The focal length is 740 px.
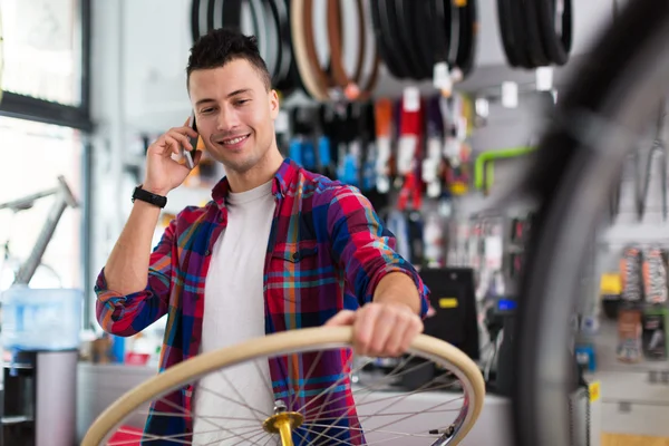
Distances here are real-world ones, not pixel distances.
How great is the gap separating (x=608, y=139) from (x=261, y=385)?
1.04 meters

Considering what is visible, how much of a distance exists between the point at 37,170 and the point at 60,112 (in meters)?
0.51

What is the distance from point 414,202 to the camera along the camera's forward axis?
4633mm

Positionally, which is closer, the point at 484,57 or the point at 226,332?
the point at 226,332

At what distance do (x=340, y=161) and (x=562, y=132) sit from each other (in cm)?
425

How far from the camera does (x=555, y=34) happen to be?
3898mm

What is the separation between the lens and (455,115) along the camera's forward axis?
4457 mm

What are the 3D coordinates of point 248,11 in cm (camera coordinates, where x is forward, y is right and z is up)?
(562, -66, 161)

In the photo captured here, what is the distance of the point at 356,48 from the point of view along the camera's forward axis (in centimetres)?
518

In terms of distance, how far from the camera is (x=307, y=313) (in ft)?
4.74

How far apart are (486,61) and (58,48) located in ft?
10.7

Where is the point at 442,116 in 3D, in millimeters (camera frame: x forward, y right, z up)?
(4551, 664, 657)

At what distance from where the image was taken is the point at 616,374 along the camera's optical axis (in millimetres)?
643

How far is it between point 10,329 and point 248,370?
258cm

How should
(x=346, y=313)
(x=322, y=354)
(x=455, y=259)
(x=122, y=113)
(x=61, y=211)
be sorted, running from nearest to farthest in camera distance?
(x=346, y=313), (x=322, y=354), (x=61, y=211), (x=455, y=259), (x=122, y=113)

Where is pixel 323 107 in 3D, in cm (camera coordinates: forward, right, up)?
(495, -7, 77)

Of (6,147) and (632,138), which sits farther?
(6,147)

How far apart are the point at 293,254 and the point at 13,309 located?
2575 millimetres

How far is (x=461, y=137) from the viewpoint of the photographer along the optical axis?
14.6ft

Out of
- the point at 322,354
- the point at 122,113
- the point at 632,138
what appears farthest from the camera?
the point at 122,113

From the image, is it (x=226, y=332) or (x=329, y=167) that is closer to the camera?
(x=226, y=332)

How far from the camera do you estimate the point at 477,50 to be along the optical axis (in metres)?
4.78

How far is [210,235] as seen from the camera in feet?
5.24
